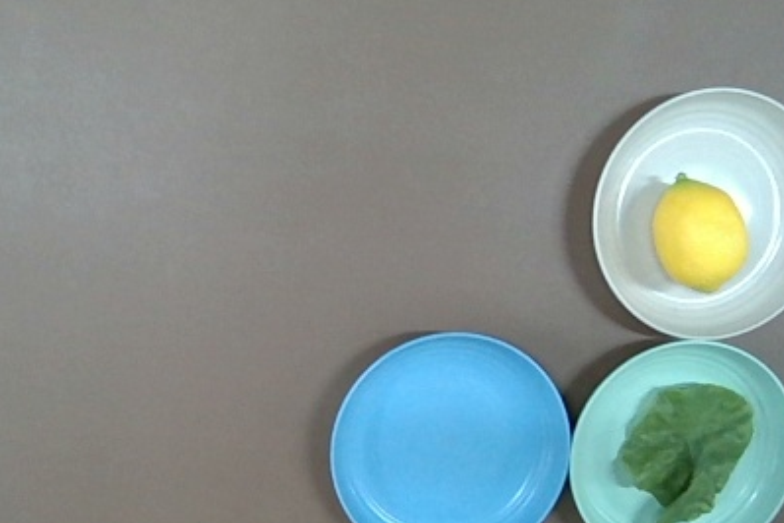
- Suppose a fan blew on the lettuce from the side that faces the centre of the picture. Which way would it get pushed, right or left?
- right
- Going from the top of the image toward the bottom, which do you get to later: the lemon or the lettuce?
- the lettuce
